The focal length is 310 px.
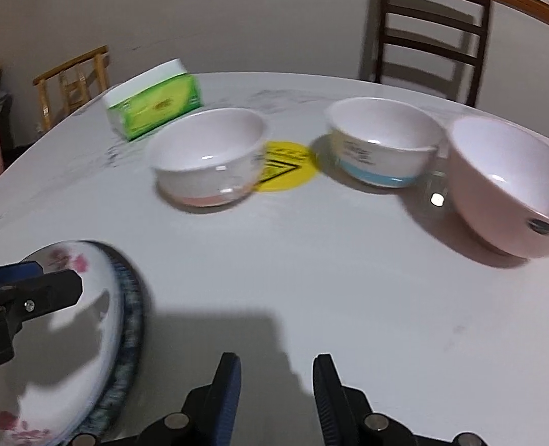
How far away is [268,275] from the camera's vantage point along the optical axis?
230 millimetres

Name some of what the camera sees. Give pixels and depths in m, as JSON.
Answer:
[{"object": "blue-rimmed plate", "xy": [131, 329], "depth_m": 0.165}, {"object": "yellow sticker", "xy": [286, 166], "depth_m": 0.331}]

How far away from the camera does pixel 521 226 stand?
163 millimetres

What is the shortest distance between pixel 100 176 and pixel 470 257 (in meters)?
0.43

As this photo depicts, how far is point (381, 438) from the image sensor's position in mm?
63

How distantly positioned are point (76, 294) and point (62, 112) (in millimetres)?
1751

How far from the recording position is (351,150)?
0.852 ft

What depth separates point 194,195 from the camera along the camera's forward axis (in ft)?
0.83

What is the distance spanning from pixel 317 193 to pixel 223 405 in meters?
0.24

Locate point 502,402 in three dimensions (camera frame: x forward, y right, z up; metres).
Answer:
(0.139, 0.153, -0.109)

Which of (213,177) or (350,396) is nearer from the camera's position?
(350,396)

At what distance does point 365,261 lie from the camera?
0.23m

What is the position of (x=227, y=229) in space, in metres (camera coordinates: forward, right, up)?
(0.269, -0.041, -0.005)

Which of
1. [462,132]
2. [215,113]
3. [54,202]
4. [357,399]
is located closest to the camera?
[357,399]

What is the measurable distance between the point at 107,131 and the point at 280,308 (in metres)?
0.46

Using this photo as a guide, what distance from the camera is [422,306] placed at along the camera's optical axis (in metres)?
0.20

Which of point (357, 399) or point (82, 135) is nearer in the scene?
point (357, 399)

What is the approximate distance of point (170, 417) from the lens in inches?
2.75
